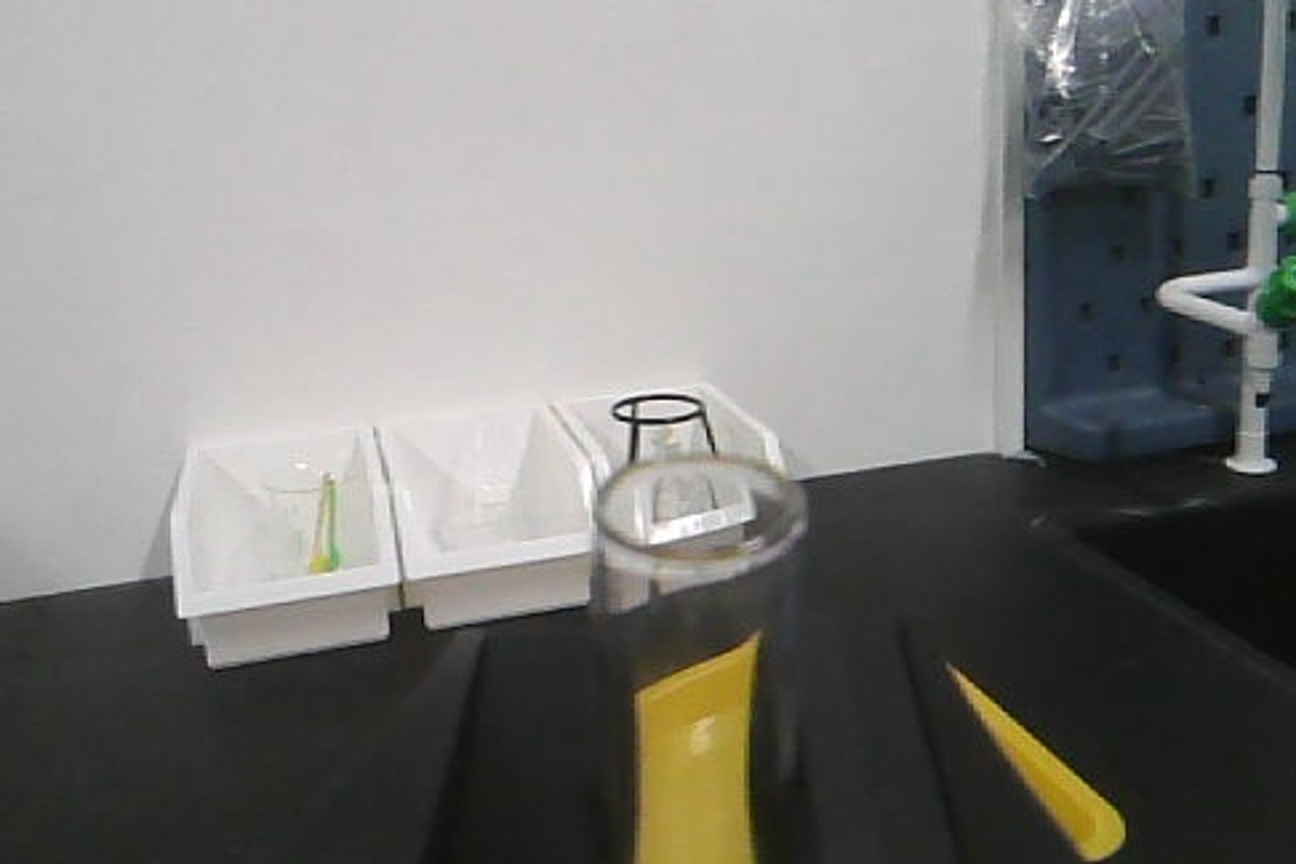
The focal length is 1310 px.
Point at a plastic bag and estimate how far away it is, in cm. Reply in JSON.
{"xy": [1102, 14], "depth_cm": 122.2}
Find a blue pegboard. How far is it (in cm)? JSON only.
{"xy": [1132, 380], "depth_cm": 136.9}
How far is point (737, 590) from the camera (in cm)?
10.0
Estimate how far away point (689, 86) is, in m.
1.183
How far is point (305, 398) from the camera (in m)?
1.146
